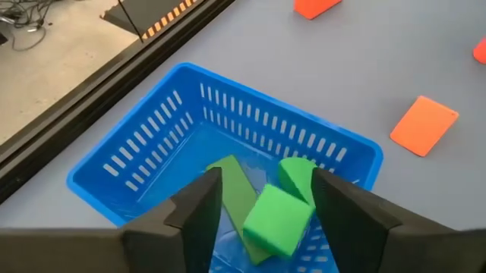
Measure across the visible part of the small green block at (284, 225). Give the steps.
Real size: about 3.1 cm
Endpoints: (252, 208), (302, 235)
Apparent size = sqrt((302 - 252)^2 + (235 - 208)^2) = 57 px
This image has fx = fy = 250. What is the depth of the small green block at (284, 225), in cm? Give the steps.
Distance = focal length * real size / apparent size = 250 * 3.1 / 57 = 13.6 cm
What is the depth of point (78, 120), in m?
0.221
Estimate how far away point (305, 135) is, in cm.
16.6
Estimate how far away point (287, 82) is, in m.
0.247
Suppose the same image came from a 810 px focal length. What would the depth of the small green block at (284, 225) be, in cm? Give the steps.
Distance = focal length * real size / apparent size = 810 * 3.1 / 57 = 44.1 cm
